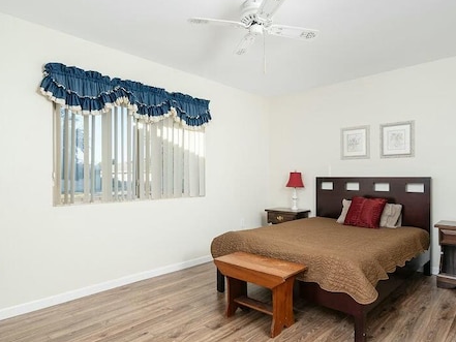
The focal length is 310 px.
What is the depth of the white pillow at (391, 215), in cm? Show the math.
Edges: (391, 203), (391, 228)
Physical size ≈ 30.1 cm
Size in the image = 228 − 203 = 25 px
Distance = focal length × physical size ÷ size in the image = 310 × 30.1 ÷ 25 = 373.2 cm
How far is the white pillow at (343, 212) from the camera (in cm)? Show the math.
Edges: (347, 199), (339, 223)
Physical size ≈ 33.3 cm
Size in the image = √((347 − 339)² + (223 − 199)²) = 25 px
Distance = focal length × physical size ÷ size in the image = 310 × 33.3 ÷ 25 = 412.9 cm
